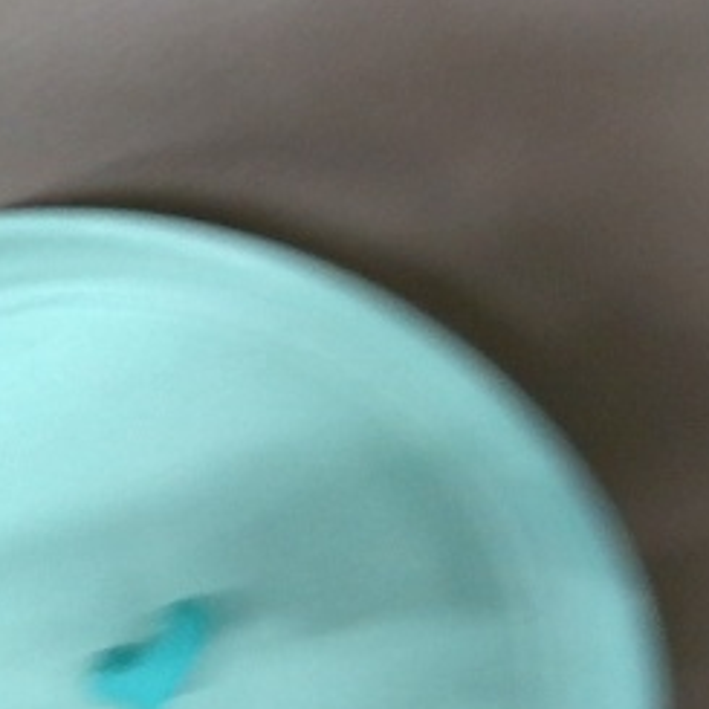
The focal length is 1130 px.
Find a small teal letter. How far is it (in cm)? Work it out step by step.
Pixel: (154, 664)
Edge pixels: (109, 704), (214, 600)
Size in pixels = sqrt((214 - 109)^2 + (704 - 600)^2) = 148 px
Real size: about 3.0 cm
Depth = focal length * real size / size in pixels = 1130 * 3.0 / 148 = 22.9 cm
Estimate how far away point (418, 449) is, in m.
0.194
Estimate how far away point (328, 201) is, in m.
0.194
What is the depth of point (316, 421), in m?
0.196
